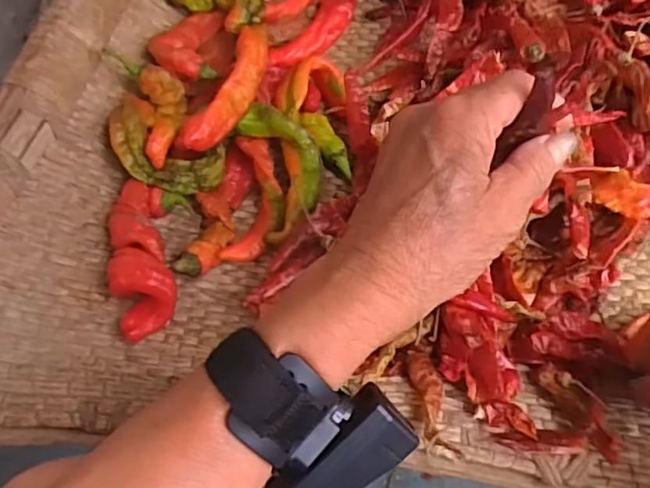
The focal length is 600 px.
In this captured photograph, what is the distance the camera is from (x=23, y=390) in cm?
32.3

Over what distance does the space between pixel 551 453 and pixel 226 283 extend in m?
0.213

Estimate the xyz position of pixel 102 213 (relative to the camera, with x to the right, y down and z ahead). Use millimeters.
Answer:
(-145, -20, 395)

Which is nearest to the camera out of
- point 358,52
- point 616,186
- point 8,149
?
point 616,186

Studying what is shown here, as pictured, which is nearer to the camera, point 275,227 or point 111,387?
point 111,387

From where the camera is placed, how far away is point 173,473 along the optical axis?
206 millimetres

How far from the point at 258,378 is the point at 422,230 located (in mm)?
82

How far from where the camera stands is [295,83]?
449 millimetres

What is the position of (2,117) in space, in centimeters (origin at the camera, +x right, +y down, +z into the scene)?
(-18.9, -7.4, 35.3)

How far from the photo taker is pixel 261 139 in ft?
1.435

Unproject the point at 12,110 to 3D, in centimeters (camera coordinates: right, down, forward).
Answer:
(-18.5, -7.9, 35.6)

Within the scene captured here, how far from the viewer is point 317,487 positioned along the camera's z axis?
24.6 cm

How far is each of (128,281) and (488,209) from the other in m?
0.205

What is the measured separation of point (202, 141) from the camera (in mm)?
391

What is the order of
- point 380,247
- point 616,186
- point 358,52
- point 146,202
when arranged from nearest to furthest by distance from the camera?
point 380,247
point 616,186
point 146,202
point 358,52

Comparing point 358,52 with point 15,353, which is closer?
point 15,353

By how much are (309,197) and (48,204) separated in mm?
164

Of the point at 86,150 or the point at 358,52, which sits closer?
the point at 86,150

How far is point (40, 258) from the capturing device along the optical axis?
359 millimetres

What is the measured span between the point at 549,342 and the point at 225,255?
0.662 ft

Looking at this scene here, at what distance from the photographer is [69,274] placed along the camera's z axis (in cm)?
36.5

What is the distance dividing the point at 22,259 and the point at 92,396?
0.095 meters

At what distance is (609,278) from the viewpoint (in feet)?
1.265
